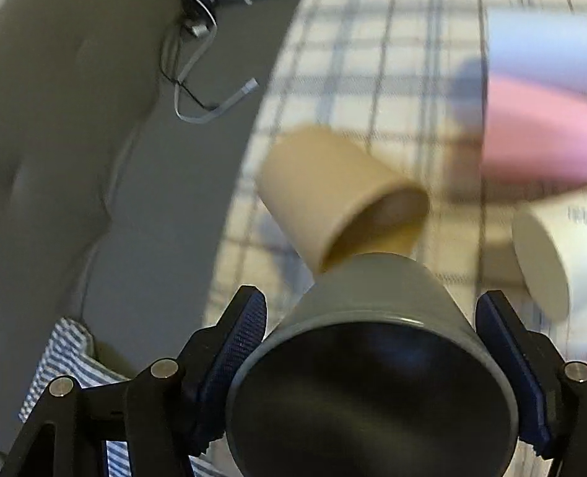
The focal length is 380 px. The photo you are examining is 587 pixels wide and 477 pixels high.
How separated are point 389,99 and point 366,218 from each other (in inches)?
4.28

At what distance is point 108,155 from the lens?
0.760 meters

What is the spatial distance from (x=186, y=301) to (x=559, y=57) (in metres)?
0.591

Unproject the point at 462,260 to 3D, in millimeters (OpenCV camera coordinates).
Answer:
(111, 16, 237)

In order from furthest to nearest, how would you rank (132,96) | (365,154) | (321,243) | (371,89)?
(132,96) > (371,89) > (365,154) > (321,243)

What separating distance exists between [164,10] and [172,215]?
528 mm

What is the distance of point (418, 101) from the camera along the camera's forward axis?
11.24 inches

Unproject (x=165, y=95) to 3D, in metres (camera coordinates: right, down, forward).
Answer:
(-0.308, -0.315, 0.803)

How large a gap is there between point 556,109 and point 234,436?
229mm

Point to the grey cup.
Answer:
(373, 403)

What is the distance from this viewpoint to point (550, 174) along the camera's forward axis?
0.622 feet

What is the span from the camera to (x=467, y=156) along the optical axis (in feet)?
0.835

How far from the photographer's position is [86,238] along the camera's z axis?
29.19 inches

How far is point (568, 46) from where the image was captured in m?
0.175

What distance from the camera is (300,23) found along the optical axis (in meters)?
0.381

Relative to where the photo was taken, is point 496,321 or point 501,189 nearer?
point 496,321

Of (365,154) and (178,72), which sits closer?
(365,154)

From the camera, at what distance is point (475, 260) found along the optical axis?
9.17 inches
